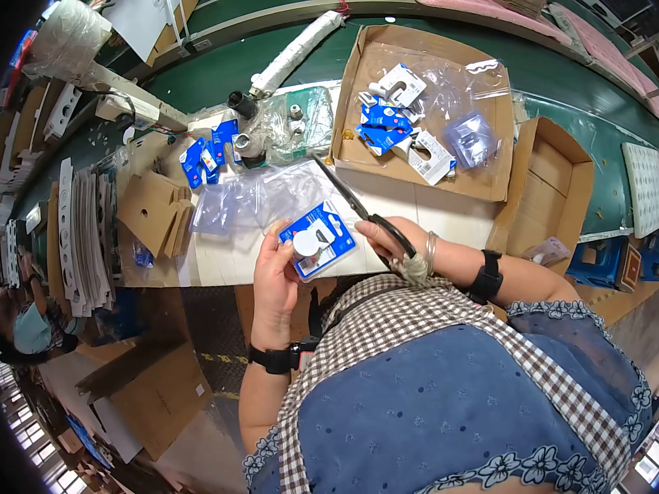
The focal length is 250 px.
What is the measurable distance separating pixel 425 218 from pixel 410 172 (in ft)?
0.318

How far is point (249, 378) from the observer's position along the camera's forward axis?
31.6 centimetres

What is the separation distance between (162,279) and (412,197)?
618 millimetres

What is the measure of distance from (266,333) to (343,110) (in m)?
0.405

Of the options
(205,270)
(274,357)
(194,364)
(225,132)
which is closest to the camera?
(274,357)

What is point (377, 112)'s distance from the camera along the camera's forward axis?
43.3 centimetres

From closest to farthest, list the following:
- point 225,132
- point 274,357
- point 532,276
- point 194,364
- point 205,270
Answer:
point 532,276, point 274,357, point 225,132, point 205,270, point 194,364

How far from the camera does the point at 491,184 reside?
45.0 cm

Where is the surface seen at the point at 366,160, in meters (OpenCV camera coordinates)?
(0.071, -0.170, 0.471)

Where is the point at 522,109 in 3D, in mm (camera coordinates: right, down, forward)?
(473, -348, 423)

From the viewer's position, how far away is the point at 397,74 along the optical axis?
40.1 centimetres

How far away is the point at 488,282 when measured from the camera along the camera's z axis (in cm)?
27.5

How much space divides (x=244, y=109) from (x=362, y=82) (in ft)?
0.831

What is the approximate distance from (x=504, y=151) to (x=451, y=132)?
0.425ft

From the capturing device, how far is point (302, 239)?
33.4 cm

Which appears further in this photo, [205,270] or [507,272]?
[205,270]

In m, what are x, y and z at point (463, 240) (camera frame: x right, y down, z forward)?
(0.273, -0.013, 0.467)

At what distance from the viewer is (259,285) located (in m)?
0.327

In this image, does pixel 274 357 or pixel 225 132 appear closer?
pixel 274 357

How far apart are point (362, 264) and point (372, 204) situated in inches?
4.66

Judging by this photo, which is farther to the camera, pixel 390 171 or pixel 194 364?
pixel 194 364

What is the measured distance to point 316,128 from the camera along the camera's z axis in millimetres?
459

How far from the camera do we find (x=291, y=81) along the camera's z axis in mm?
476
